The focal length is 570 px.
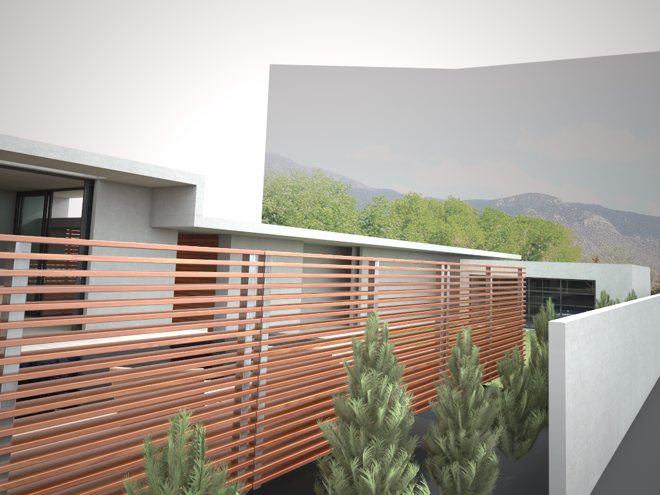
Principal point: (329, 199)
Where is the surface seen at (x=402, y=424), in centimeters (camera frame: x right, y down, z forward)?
(53, 163, 413)

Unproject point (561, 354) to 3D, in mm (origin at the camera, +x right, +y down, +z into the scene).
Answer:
(2628, 1764, 6479)

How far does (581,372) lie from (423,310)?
223 centimetres

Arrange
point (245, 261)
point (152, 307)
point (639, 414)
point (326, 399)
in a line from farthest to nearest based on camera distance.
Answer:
point (152, 307) → point (639, 414) → point (326, 399) → point (245, 261)

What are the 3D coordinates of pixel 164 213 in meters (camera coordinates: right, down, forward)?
(-3.79, 0.31, 13.07)

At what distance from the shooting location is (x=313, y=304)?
4.90 m

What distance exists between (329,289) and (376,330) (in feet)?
59.2

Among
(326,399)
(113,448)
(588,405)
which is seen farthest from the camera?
(588,405)

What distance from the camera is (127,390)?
334 centimetres

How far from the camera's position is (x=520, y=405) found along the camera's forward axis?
7046mm

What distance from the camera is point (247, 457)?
4261mm

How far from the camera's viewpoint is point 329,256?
5.12 metres

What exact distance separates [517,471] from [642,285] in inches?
777

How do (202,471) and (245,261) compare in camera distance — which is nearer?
(202,471)

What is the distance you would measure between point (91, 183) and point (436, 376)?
8.77 metres

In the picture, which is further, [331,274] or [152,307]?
[152,307]

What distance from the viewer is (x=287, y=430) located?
4.68m

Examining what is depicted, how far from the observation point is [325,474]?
411cm

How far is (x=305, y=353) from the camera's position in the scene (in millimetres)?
4917

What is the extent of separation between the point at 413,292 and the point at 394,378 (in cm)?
242

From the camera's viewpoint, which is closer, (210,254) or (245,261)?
(245,261)

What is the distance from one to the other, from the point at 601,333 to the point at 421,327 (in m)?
3.49

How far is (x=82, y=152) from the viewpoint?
33.9 feet
